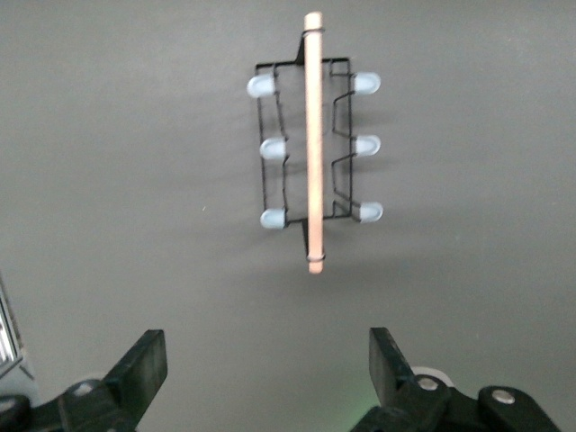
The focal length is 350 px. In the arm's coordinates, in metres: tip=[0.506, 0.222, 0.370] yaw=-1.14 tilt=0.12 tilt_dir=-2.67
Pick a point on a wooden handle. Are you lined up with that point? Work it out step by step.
Wooden handle: pixel (312, 20)
Going straight down, the gripper lands at: (281, 222)
Gap right in the picture ≈ 0.036 m
Gap up in the picture ≈ 0.207 m
Picture right, in the arm's axes = (cos(yaw), sin(yaw)) = (cos(-1.14), sin(-1.14)) = (0.418, -0.909)
Picture up, in the arm's axes = (-sin(yaw), cos(yaw)) = (0.909, 0.418)
Move = gap right × picture right + gap up × picture up = 0.036 × (0.418, -0.909) + 0.207 × (0.909, 0.418) = (0.203, 0.054) m
Target = tip + move = (0.506, 0.222) + (0.203, 0.054) = (0.709, 0.276) m
Length of the move = √(0.203² + 0.054²) = 0.210 m
Lined up (within 0.02 m)? 0.210 ≥ 0.02, so no
